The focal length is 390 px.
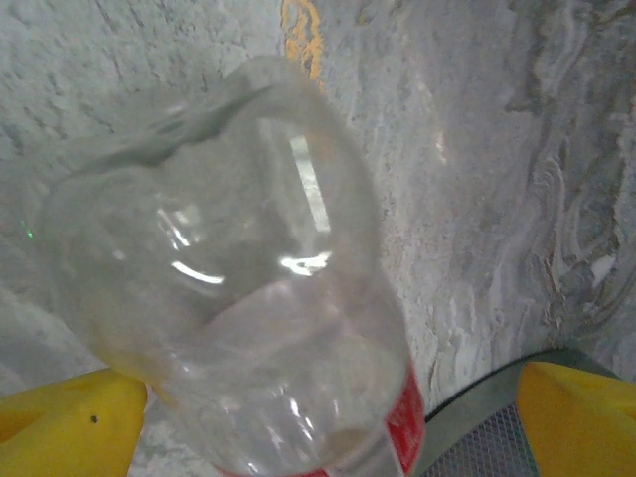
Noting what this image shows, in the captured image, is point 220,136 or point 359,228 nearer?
point 220,136

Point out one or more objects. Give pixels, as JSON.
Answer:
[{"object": "clear red-labelled bottle", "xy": [259, 299]}]

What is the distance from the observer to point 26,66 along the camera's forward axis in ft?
0.26

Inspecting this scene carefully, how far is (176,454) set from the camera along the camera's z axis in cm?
15.1

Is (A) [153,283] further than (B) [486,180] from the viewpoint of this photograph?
No

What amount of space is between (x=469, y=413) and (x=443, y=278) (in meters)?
0.09

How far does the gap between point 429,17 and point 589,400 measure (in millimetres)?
99

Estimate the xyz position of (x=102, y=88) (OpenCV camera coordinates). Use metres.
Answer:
(-0.049, -0.033, 0.085)

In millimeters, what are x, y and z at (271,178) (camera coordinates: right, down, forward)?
(-13, -15, 99)

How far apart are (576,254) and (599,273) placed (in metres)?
0.03

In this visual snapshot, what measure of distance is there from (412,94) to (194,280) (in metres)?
0.08

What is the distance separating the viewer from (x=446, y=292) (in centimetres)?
16.8

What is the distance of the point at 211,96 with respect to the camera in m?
0.09

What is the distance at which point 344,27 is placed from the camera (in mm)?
99

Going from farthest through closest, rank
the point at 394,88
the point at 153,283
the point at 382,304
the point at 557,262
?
the point at 557,262, the point at 382,304, the point at 394,88, the point at 153,283

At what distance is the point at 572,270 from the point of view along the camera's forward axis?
7.92 inches

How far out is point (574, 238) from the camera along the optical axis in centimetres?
18.7

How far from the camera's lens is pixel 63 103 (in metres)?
0.08
